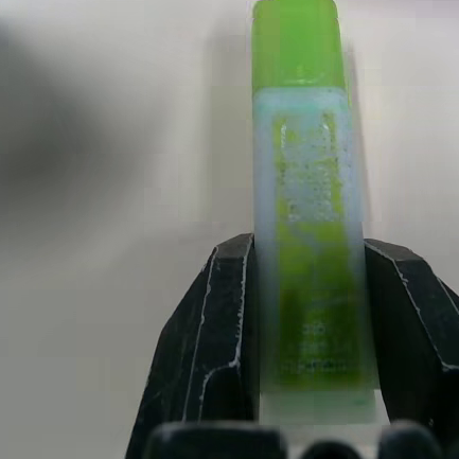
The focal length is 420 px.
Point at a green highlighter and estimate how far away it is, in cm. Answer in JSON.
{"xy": [318, 364], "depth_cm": 7.8}
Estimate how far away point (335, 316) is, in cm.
8.0
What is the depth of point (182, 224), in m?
0.125
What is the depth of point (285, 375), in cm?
7.8
